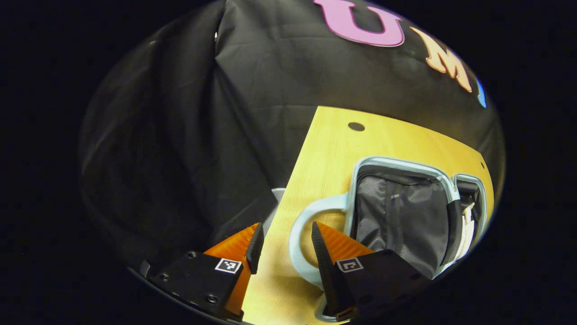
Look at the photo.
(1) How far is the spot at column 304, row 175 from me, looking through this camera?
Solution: 29 cm
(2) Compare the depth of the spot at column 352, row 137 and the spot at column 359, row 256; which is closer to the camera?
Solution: The spot at column 359, row 256
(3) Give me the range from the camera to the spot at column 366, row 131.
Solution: 38 cm
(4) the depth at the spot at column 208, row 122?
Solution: 49 cm
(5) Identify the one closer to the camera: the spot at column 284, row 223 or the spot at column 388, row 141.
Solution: The spot at column 284, row 223
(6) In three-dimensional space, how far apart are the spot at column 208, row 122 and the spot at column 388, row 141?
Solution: 64 cm
